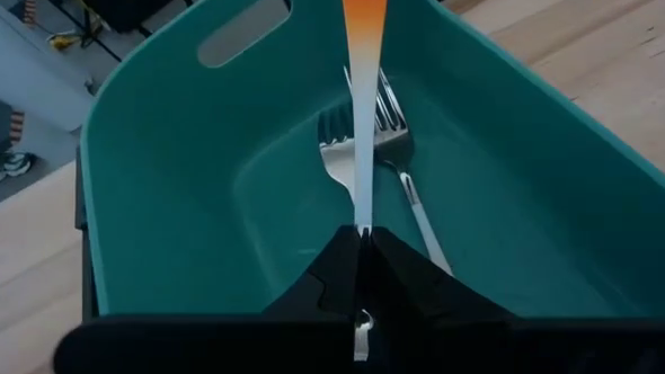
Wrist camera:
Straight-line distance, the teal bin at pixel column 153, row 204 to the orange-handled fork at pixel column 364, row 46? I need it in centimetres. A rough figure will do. Approx. 10 cm
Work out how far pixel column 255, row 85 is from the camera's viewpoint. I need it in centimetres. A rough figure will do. Approx. 17 cm
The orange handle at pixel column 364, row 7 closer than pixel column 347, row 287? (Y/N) N
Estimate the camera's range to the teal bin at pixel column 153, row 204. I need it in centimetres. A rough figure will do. Approx. 14 cm
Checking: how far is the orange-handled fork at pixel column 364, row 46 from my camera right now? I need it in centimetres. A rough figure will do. Approx. 12 cm
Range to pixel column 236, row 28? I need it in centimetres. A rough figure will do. Approx. 15 cm
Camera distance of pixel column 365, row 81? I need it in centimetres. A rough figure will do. Approx. 11 cm
